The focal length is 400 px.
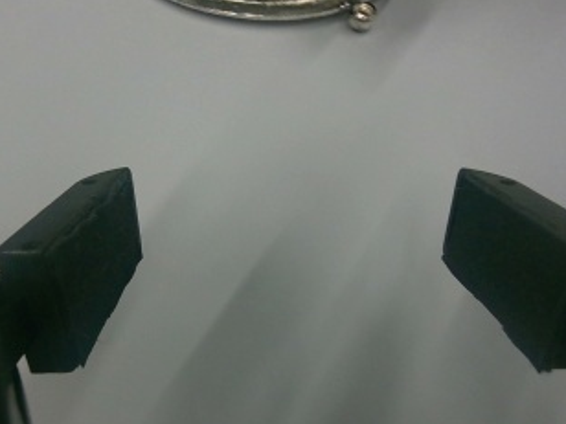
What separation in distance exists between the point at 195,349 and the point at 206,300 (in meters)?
0.015

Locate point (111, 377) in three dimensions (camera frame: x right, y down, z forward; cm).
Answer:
(-5.0, 4.8, 11.4)

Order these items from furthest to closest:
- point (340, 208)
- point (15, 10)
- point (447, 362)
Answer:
point (15, 10) > point (340, 208) > point (447, 362)

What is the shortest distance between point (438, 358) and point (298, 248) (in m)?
0.051

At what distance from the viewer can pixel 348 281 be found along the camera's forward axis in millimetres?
125

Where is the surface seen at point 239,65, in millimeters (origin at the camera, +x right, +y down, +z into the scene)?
(-19, -65, 173)

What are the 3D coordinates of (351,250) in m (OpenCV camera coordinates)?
(0.022, 0.012, 0.130)

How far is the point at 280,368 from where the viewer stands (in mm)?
114

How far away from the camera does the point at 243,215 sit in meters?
0.137

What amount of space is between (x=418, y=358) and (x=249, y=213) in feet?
0.225

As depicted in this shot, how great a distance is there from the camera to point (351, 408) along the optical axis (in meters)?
0.108

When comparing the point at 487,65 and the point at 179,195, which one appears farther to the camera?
the point at 487,65

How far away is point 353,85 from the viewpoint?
0.164 metres

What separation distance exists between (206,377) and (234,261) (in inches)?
1.41

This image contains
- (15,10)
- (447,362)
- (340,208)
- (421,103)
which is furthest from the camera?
(15,10)

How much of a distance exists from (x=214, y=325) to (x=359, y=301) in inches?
1.75

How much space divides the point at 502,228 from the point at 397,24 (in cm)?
13.4

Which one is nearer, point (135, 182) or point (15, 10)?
point (135, 182)

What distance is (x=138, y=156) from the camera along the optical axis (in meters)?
0.151

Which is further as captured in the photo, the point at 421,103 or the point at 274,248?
the point at 421,103

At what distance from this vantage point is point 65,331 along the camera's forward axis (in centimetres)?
6.8

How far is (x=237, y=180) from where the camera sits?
14.4 centimetres

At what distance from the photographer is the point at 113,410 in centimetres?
11.0
